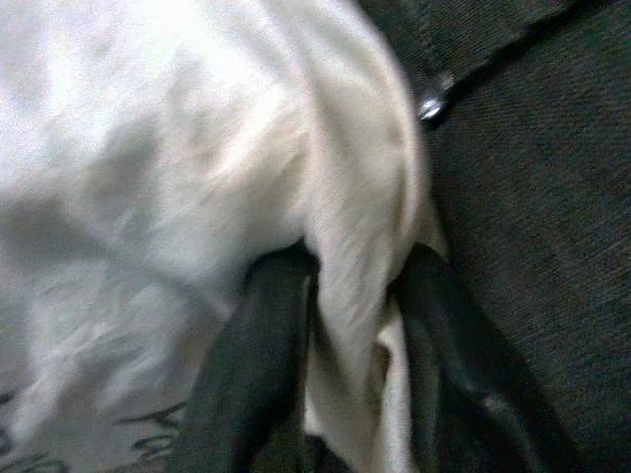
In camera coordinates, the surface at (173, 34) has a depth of 87 mm.
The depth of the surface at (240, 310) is 67 mm.
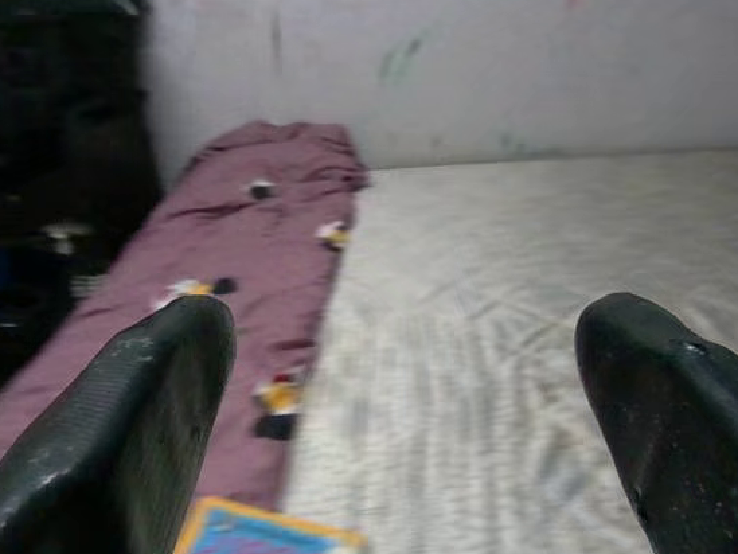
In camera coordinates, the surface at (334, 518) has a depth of 525 mm.
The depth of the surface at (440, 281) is 911 mm.
